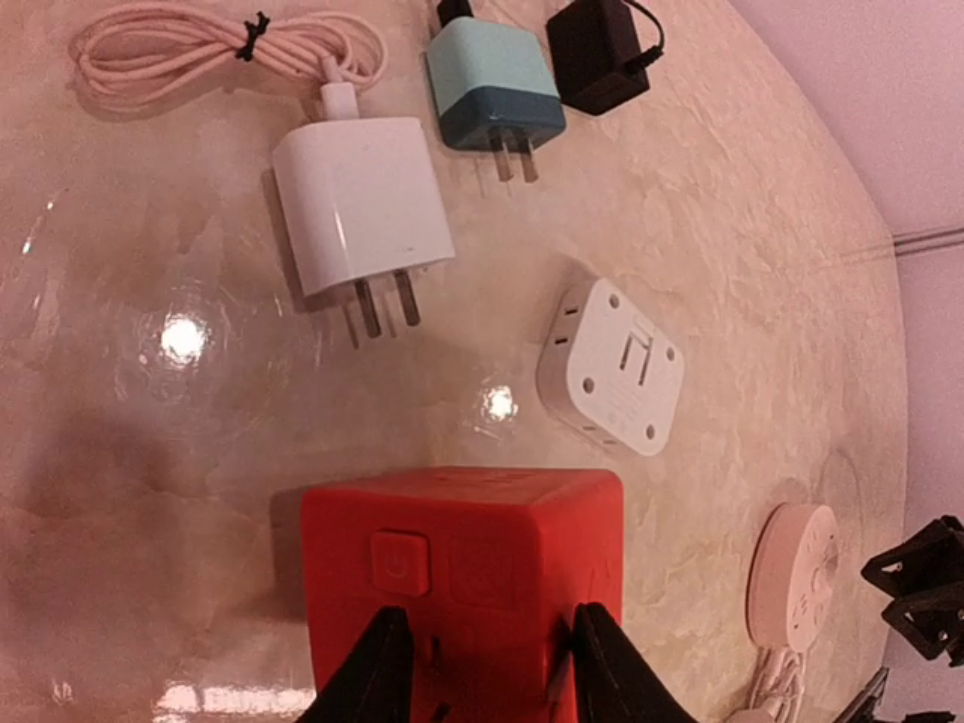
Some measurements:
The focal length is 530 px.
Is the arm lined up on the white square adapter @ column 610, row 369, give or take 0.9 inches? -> no
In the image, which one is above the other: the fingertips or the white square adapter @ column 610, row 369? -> the white square adapter @ column 610, row 369
